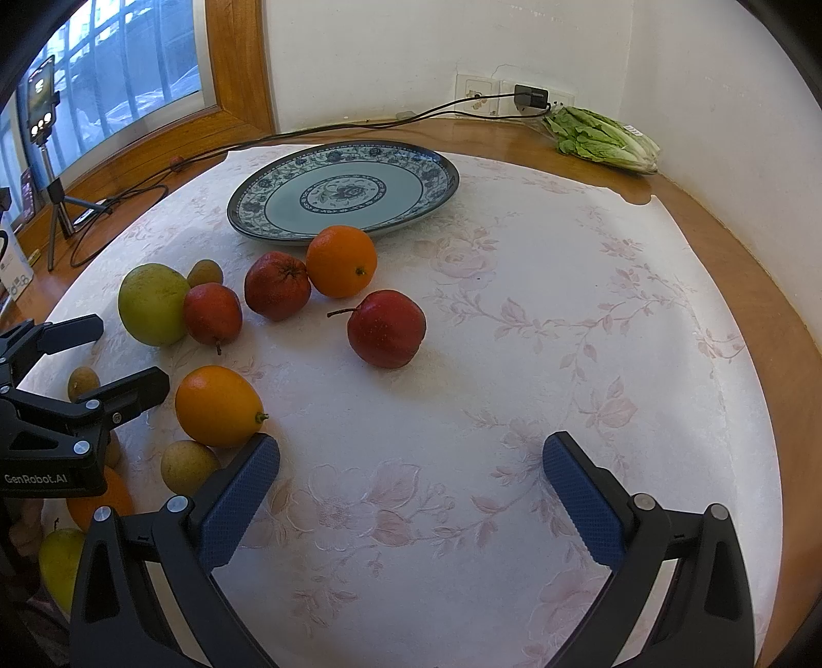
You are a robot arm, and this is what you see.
the red apple at (386, 328) width estimate	3.0 cm
the orange fruit at (340, 258) width, estimated	3.4 cm
distance between the green fruit at (152, 291) and the plate at (372, 186)	18.1 cm
foreground pick, the red apple at (386, 328) vs the orange fruit at (340, 258)	the red apple
further back: the green fruit at (152, 291) or the plate	the plate
